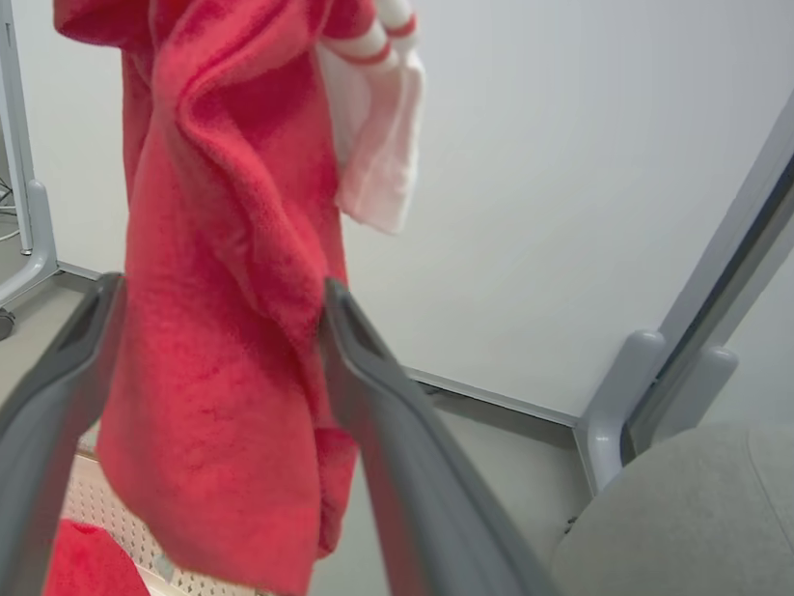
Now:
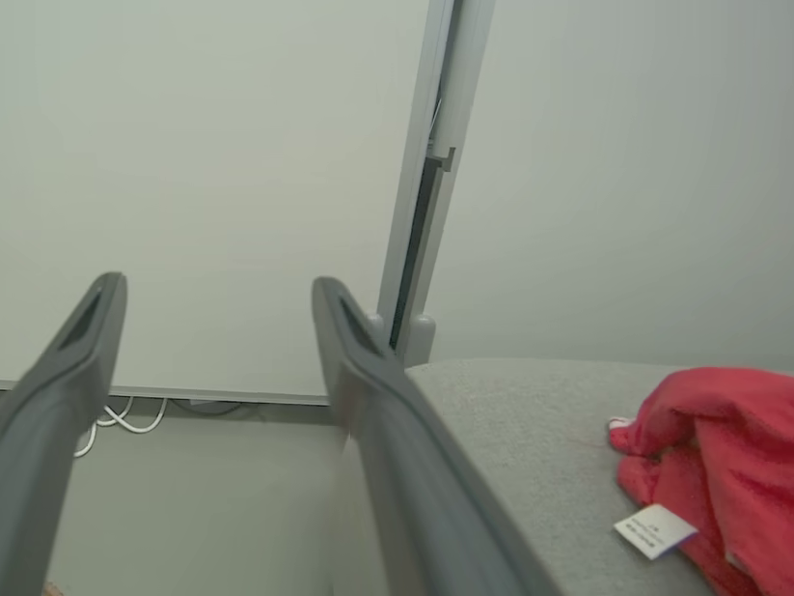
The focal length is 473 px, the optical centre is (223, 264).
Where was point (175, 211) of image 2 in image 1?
[426, 160]
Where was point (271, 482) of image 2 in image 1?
hidden
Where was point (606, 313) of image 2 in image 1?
out of view
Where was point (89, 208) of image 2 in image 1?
hidden
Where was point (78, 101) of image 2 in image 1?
hidden
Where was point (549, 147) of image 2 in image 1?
out of view
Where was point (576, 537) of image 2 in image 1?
out of view
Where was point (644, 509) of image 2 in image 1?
out of view
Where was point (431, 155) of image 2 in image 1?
out of view
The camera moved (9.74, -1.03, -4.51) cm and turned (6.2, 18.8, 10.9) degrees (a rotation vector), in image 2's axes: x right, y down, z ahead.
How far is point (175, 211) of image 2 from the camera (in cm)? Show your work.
In image 1: (426, 160)
Lens distortion: small
Without the rotation = (426, 160) rotated by (-6.2, -18.8, -10.9) degrees = (242, 199)
Disparity in x = 242 − 175 = 67 px
Pixels from centre = 242 − 223 = 19 px
Depth = (focal length × move right − pixels from centre × move ahead) / disparity = (473 × 9.74 − 19 × (-4.51)) / 67 = (4607.02 − (-85.69)) / 67 = 4692.71 / 67 = 70.0 cm
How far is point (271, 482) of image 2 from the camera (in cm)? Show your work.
In image 1: hidden, so can't triangulate
Estimated depth ≈ 74.3 cm
